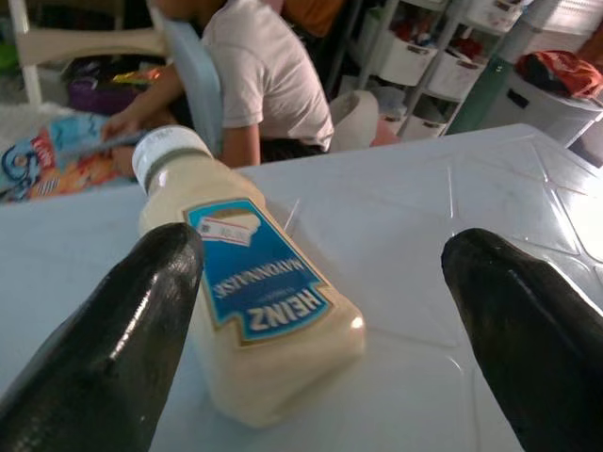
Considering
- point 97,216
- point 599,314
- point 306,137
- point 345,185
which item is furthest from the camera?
point 306,137

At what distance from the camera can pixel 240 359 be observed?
0.118 m

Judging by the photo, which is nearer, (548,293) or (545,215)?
(548,293)

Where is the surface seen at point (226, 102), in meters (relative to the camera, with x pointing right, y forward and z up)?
(-0.135, 0.690, 0.218)

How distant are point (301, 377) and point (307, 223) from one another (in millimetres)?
106

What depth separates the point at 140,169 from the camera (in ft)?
0.635

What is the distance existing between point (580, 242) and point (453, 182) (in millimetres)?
108

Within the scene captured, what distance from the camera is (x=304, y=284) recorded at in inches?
5.62

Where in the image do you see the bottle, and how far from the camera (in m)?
[249, 300], 0.130 m

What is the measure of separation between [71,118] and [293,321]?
38.39 inches

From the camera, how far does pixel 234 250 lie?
148 mm

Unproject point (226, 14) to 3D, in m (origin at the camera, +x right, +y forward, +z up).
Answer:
(-0.135, 0.684, 0.374)

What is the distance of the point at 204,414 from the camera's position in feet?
0.422

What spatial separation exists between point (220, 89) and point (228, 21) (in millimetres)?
128

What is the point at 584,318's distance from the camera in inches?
2.48

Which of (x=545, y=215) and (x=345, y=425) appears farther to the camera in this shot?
(x=545, y=215)

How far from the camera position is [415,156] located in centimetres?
32.1

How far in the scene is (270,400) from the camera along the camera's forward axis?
123 millimetres
